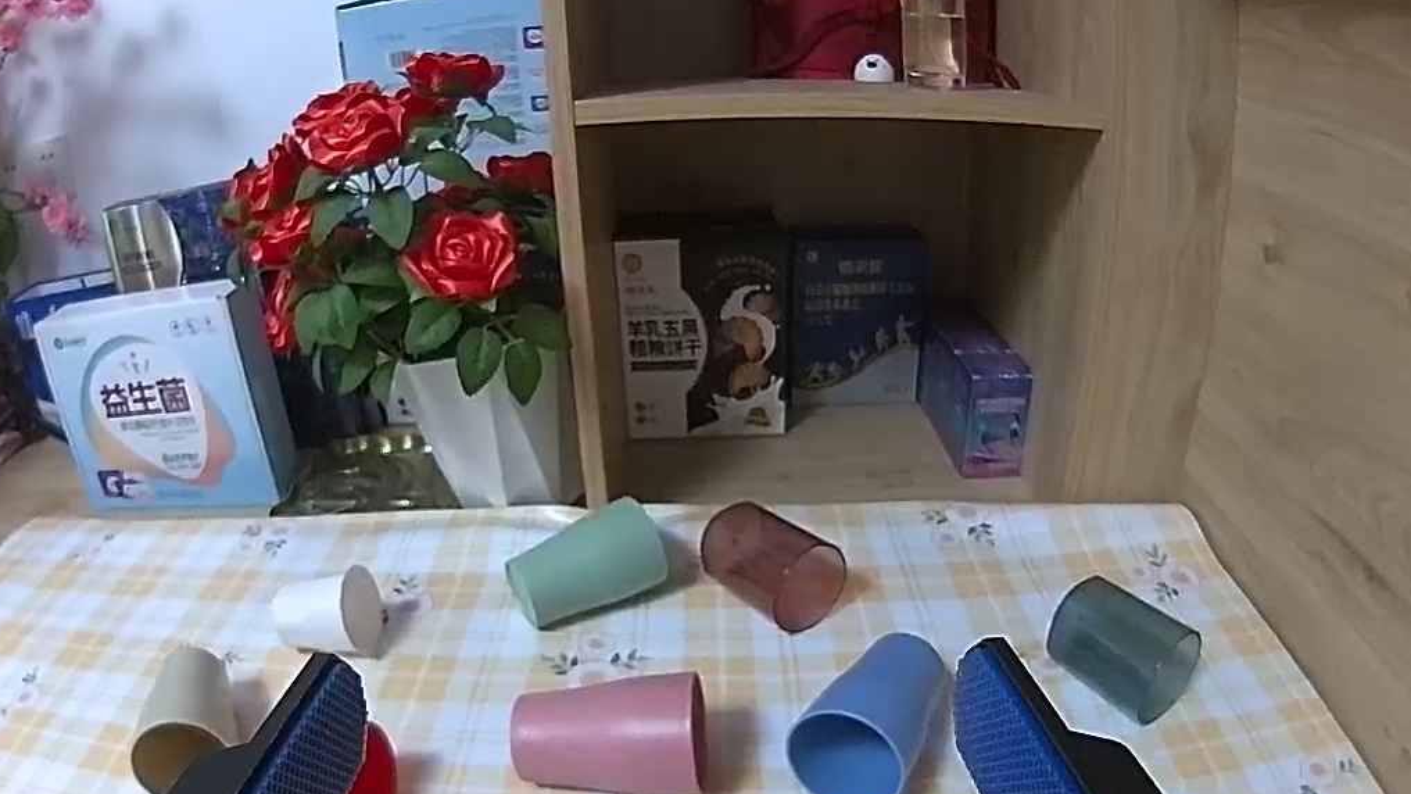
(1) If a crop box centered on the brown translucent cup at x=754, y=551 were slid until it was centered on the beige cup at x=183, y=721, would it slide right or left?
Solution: left
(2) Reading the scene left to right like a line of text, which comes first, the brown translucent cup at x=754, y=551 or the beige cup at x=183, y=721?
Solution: the beige cup
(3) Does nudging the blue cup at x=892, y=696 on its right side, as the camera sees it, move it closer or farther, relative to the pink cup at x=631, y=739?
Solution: closer
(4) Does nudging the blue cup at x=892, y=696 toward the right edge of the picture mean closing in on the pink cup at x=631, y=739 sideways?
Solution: no
